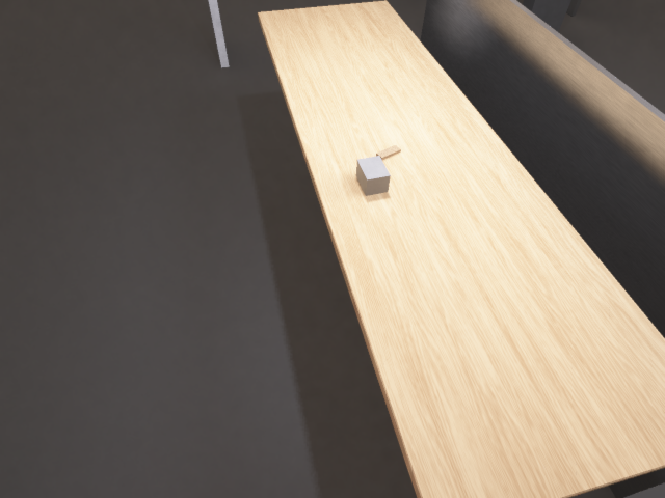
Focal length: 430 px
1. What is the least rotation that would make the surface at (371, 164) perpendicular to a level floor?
~90°
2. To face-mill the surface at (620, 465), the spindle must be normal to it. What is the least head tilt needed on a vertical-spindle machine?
~0°
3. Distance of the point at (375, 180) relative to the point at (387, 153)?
~15.8 centimetres
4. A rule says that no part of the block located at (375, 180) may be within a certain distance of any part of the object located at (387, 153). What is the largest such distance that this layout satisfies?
~4.6 centimetres
